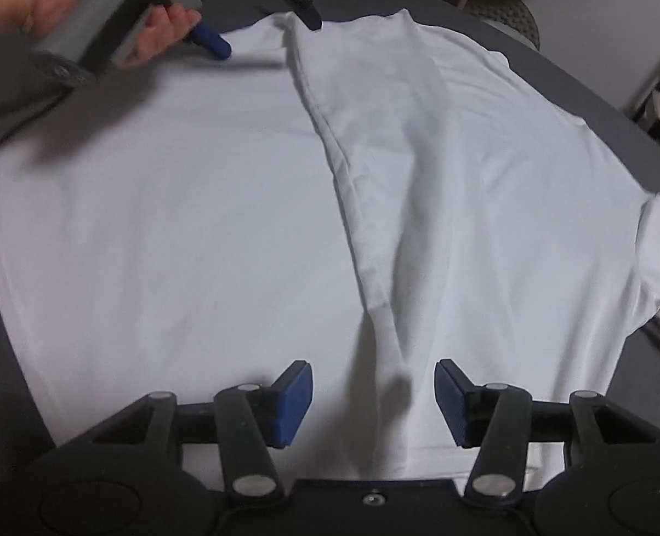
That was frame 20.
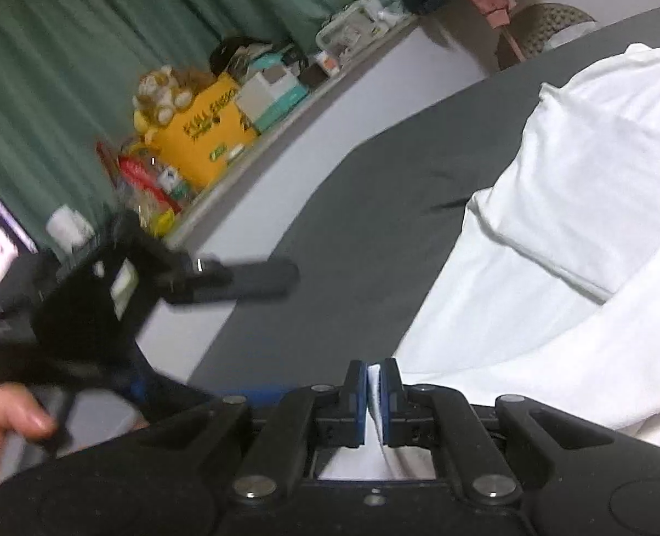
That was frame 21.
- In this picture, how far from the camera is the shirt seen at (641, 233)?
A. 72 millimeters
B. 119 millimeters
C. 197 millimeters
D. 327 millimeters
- C
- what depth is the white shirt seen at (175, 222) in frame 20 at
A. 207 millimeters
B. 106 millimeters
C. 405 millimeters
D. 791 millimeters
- A
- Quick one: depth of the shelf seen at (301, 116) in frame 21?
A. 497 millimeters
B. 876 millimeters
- B
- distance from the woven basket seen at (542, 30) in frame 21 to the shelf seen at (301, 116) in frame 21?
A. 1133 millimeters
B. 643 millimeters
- A
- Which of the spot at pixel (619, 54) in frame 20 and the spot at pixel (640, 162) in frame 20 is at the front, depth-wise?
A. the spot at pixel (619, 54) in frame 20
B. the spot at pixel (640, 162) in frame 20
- B
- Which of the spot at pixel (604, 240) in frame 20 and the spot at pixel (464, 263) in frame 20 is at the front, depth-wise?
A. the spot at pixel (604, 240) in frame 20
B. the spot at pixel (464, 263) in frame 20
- B
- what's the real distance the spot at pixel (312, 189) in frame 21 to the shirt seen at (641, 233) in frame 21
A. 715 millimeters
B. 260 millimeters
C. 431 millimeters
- A
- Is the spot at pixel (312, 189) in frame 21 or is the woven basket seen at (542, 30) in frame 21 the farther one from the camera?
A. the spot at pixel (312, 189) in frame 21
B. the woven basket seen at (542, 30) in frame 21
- B
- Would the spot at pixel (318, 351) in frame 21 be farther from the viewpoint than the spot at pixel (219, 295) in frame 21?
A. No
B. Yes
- B
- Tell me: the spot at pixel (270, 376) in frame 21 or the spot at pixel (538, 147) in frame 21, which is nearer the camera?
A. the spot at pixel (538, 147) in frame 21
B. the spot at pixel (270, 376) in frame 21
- A
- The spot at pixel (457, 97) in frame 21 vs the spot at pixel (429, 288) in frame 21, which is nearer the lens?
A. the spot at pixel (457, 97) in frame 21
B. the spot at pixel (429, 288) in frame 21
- B
